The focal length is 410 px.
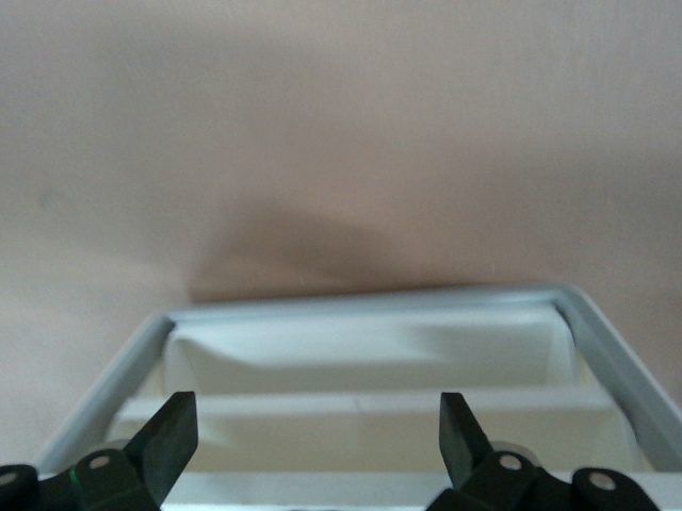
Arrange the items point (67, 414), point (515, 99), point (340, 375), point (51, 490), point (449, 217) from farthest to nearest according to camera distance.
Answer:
point (67, 414) → point (340, 375) → point (449, 217) → point (515, 99) → point (51, 490)

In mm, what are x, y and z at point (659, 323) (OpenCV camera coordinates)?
(202, 41, 263)

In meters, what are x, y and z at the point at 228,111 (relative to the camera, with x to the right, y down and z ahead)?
(-0.065, -0.084, 0.231)

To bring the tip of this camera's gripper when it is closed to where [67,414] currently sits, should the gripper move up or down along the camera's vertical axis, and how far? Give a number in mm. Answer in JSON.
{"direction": "down", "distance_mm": 83}

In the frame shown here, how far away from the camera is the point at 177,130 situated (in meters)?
0.240

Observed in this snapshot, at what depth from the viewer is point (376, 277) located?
0.890 ft

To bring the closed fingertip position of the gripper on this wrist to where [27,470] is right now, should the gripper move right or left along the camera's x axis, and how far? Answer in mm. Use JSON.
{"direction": "left", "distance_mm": 66}

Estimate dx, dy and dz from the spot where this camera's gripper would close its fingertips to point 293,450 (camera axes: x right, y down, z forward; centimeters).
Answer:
(-1.6, 3.6, 4.6)

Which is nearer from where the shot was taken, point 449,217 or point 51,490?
point 51,490

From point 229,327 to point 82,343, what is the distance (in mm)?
150

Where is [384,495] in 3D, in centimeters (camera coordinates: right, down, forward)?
(1.4, 8.3, 14.4)

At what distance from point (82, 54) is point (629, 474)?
32.7 centimetres

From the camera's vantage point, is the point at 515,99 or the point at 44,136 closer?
the point at 515,99

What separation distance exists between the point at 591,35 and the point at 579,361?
0.172 metres

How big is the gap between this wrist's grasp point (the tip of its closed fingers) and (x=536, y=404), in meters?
0.115

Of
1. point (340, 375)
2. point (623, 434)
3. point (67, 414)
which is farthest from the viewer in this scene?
point (67, 414)

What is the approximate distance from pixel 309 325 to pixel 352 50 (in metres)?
0.163

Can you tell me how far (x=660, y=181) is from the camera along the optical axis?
22.2cm

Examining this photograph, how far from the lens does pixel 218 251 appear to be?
0.908 feet

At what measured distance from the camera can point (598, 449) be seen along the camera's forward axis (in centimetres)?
20.2

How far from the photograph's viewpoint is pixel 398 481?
0.485 ft

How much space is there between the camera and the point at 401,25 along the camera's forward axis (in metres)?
0.201

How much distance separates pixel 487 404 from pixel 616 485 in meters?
0.118

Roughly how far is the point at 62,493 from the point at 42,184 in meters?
0.238

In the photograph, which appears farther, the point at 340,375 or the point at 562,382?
the point at 340,375

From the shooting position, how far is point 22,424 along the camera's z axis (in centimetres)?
39.9

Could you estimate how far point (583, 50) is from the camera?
198mm
